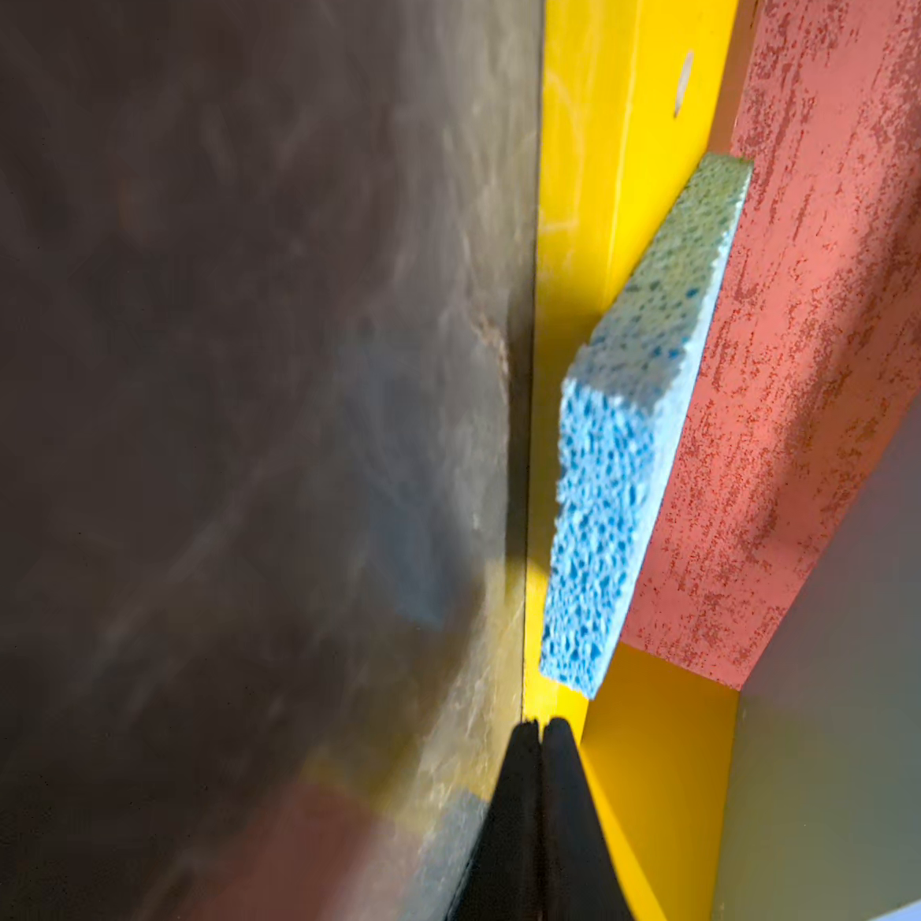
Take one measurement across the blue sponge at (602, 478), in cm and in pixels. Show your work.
Physical size ~ 10.8 cm
Opposite edges: (548, 677), (682, 191)
Apparent size = sqrt((682 - 548)**2 + (677 - 191)**2) = 504 px
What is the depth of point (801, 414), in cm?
48.6
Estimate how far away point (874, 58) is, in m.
0.33
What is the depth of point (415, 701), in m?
0.09
